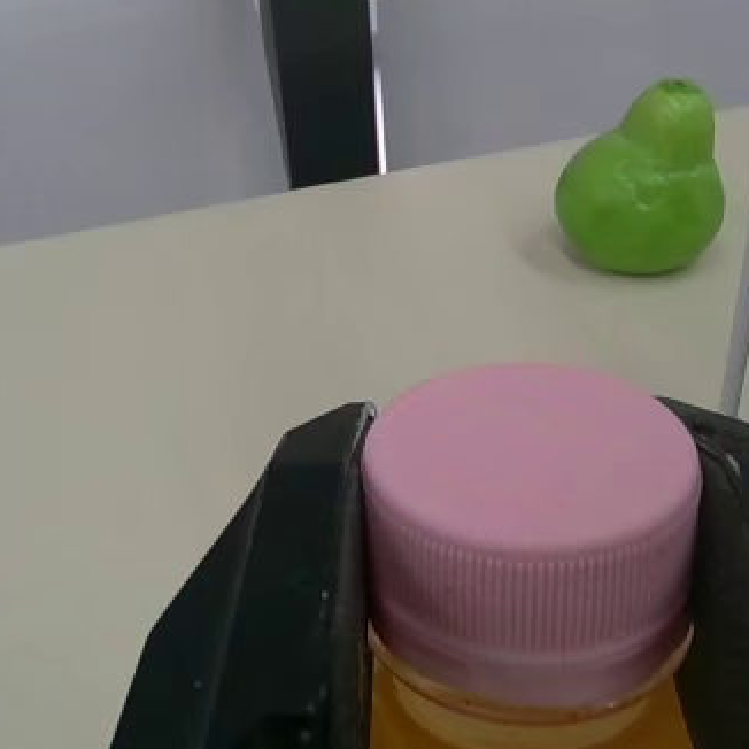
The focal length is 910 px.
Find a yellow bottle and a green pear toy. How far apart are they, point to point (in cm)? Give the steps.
Yellow bottle: at (529, 490), depth ≈ 7.6 cm
Green pear toy: at (642, 198), depth ≈ 39.2 cm
Offset across the image ≈ 11.1 cm
Depth offset = 39.2 - 7.6 = 31.6 cm
Distance = √(offset across the image² + depth offset²) = √(11.1² + 31.6²) = 33.5 cm
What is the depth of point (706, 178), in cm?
39.6
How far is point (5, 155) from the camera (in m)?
0.59
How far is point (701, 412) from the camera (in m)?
0.09
